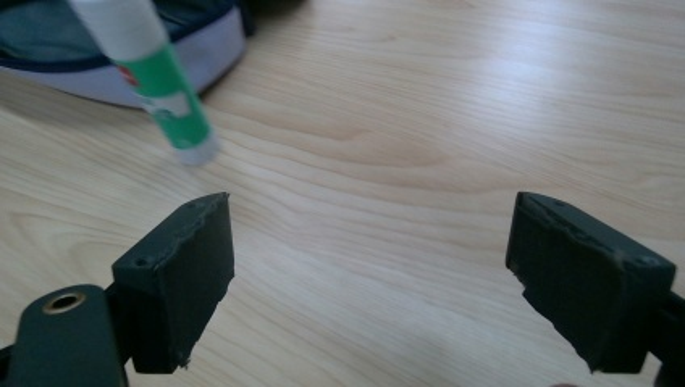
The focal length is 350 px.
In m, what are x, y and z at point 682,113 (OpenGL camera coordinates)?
(0.200, 0.047, -0.205)

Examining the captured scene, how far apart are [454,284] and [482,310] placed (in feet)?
0.05

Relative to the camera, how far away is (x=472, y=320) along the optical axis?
0.486ft

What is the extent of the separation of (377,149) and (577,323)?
5.75 inches

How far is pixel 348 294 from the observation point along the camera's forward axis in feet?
0.52

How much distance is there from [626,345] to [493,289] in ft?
0.32

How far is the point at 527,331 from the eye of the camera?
0.14m

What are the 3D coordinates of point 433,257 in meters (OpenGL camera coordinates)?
(0.043, -0.030, -0.165)

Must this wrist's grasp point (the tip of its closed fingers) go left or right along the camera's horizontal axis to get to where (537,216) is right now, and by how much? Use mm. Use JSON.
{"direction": "right", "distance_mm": 35}

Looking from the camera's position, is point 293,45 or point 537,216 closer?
point 537,216

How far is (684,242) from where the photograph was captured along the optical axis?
0.531ft

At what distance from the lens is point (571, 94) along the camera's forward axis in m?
0.22

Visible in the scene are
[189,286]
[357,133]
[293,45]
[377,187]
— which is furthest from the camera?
[293,45]

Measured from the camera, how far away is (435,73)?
0.24 m

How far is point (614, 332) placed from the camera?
0.200 feet

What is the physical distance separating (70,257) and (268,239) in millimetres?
101

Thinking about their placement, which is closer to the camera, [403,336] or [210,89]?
[403,336]

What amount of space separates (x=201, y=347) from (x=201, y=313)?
0.296 ft

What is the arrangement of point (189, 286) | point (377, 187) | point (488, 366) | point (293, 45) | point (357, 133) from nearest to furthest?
point (189, 286) < point (488, 366) < point (377, 187) < point (357, 133) < point (293, 45)

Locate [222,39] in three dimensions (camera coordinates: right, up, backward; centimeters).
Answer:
(-7.8, 10.0, -22.8)

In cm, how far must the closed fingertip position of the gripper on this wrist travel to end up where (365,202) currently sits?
7.1

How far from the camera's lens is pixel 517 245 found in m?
0.09

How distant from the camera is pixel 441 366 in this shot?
0.456 feet

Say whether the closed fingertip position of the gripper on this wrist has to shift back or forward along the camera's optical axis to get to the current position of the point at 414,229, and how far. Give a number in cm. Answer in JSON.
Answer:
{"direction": "forward", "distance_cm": 6.1}

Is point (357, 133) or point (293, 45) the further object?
point (293, 45)

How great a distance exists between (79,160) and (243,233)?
12.1 cm

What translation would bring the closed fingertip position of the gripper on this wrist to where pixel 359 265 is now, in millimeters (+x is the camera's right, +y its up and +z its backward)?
(-1, -27, -52)
